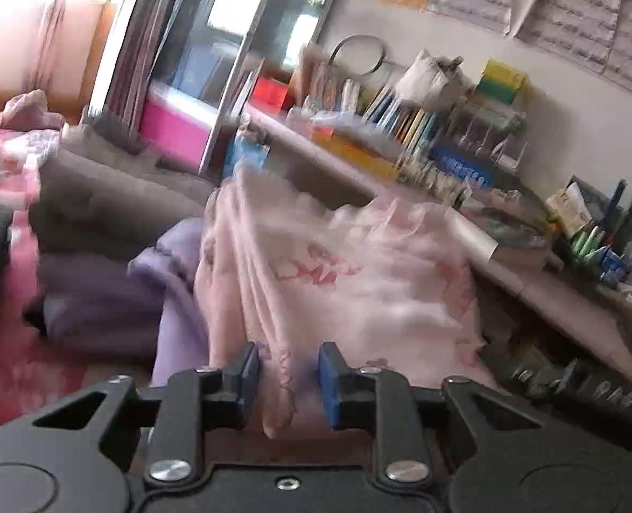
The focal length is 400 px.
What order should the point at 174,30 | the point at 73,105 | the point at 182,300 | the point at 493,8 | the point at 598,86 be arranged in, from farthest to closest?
the point at 73,105 → the point at 174,30 → the point at 493,8 → the point at 598,86 → the point at 182,300

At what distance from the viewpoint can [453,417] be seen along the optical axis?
81mm

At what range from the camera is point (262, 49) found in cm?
146.8

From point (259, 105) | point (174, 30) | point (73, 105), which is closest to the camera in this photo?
point (259, 105)

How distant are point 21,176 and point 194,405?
27.20 inches

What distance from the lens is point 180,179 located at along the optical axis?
46.4cm

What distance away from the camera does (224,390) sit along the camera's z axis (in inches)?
3.81

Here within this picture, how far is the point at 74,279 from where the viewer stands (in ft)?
1.007

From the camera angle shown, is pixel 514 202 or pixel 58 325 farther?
pixel 514 202

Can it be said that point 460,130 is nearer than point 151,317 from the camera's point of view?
No

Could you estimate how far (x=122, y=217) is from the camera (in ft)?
1.110

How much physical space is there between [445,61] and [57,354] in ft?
4.423

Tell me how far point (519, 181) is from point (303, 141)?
62.8 centimetres

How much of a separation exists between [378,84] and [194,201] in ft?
3.706

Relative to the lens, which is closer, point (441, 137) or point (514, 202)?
point (514, 202)

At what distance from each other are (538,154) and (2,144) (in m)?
1.368

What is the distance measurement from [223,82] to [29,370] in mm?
1621

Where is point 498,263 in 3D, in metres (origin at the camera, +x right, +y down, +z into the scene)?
(0.335, 0.012, 0.683)

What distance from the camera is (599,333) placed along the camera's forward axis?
0.600 m

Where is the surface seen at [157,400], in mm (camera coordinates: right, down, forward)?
(-37, 34, 86)

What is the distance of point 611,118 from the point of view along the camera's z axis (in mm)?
891

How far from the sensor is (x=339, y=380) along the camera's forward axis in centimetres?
10.6

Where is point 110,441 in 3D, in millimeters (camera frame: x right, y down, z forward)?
(-39, 36, 64)
